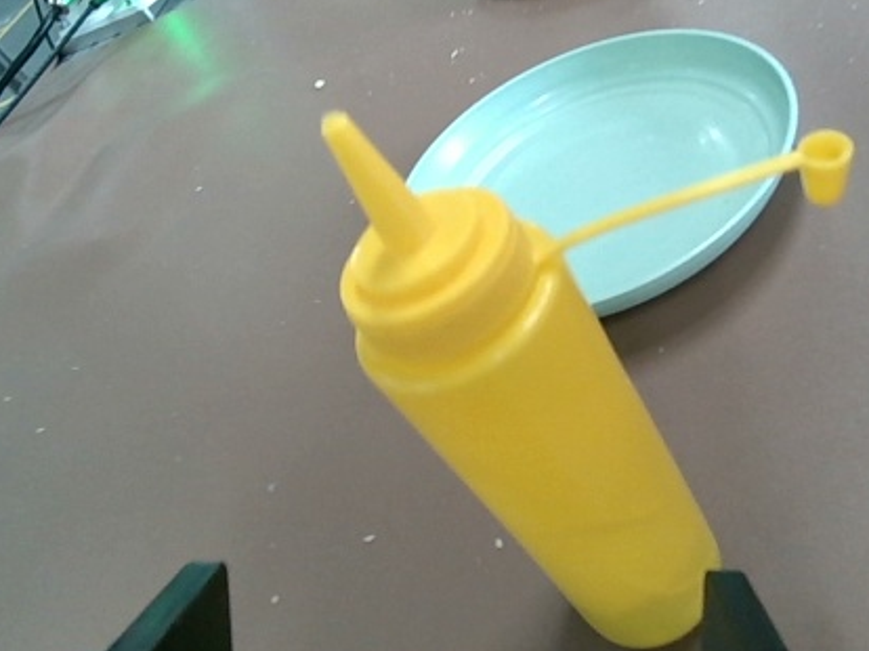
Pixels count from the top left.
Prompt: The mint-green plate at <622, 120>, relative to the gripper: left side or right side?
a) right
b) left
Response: a

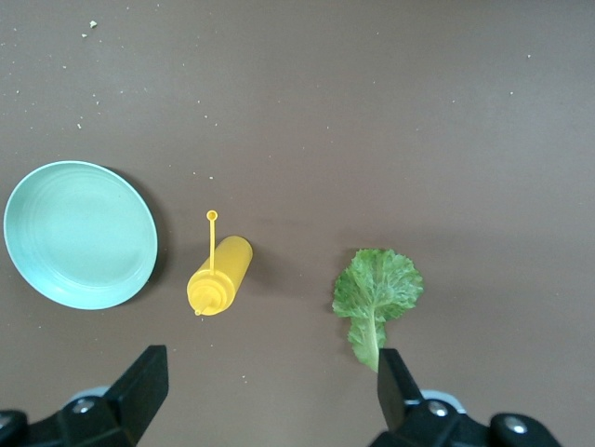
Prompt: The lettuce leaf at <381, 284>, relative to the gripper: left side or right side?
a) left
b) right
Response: b

